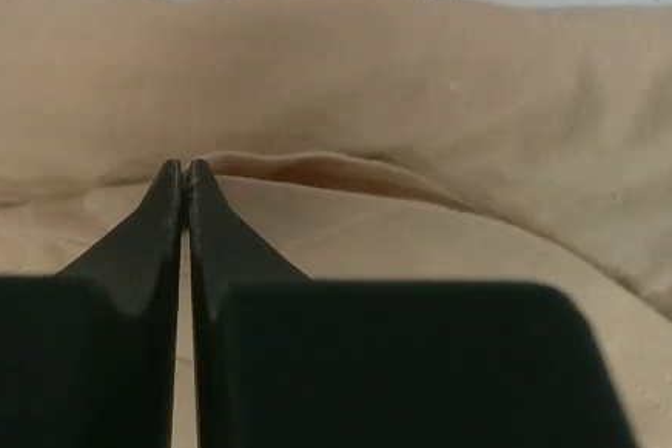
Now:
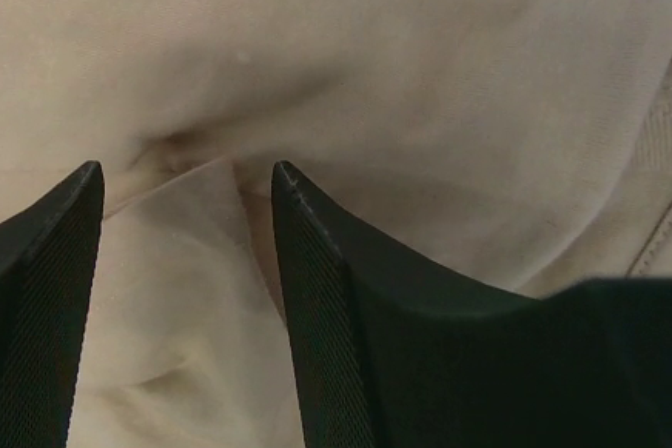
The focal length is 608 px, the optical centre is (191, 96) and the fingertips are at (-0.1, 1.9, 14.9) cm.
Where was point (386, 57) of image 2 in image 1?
[587, 88]
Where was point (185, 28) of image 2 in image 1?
[385, 61]
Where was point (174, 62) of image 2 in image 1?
[374, 90]
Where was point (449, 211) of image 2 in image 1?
[640, 209]
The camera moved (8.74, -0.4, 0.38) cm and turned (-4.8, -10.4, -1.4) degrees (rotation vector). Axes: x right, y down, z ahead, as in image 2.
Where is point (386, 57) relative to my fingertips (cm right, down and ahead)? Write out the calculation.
Same point in image 1: (587, 88)
Lens distortion: small
Corrected for the turn = (587, 88) rotated by (4.8, 10.4, 1.4) degrees = (771, 44)
Disparity in x = 771 - 386 = 385 px
Pixels from centre = 771 - 191 = 580 px
Depth = (focal length * move right - pixels from centre * move ahead) / disparity = (608 * 8.74 - 580 * 0.38) / 385 = (5313.92 - 220.4) / 385 = 5093.52 / 385 = 13.2 cm
Right of the camera = (x - centre x) * depth / focal length = (386 - 191) * 13.2 / 608 = 4.2 cm
Down from the camera = (y - centre y) * depth / focal length = (57 - 96) * 13.2 / 608 = -0.8 cm
Offset = (right, down, depth) - fingertips = (4.2, -0.8, 13.2) - (-0.1, 1.9, 14.9) = (4.3, -2.7, -1.7) cm
Between the fingers? no
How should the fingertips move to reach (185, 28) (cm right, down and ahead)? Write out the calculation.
Same point in image 1: (385, 61)
Lens distortion: small
Corrected for the turn = (385, 61) rotated by (4.8, 10.4, 1.4) degrees = (520, 11)
Disparity in x = 520 - 185 = 335 px
Pixels from centre = 520 - 191 = 329 px
Depth = (focal length * move right - pixels from centre * move ahead) / disparity = (608 * 8.74 - 329 * 0.38) / 335 = (5313.92 - 125.02) / 335 = 5188.9 / 335 = 15.5 cm
Right of the camera = (x - centre x) * depth / focal length = (185 - 191) * 15.5 / 608 = -0.2 cm
Down from the camera = (y - centre y) * depth / focal length = (28 - 96) * 15.5 / 608 = -1.7 cm
Offset = (right, down, depth) - fingertips = (-0.2, -1.7, 15.5) - (-0.1, 1.9, 14.9) = (-0.1, -3.6, 0.6) cm
Between the fingers? no
